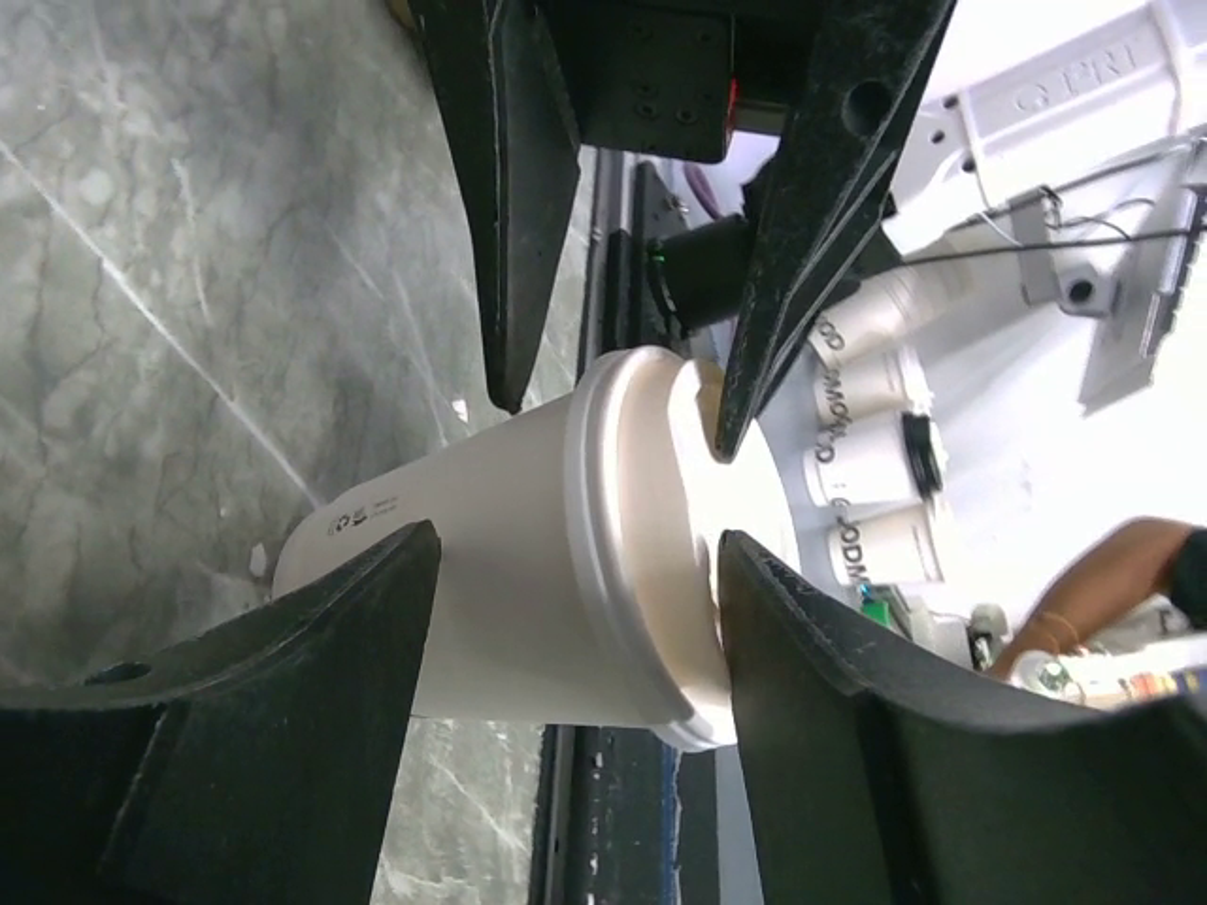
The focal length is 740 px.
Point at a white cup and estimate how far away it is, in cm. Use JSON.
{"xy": [579, 517], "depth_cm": 13.0}
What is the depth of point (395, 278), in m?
0.265
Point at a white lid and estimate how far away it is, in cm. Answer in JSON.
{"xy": [651, 498], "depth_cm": 13.3}
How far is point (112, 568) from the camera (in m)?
0.160
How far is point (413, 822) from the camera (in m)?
0.215
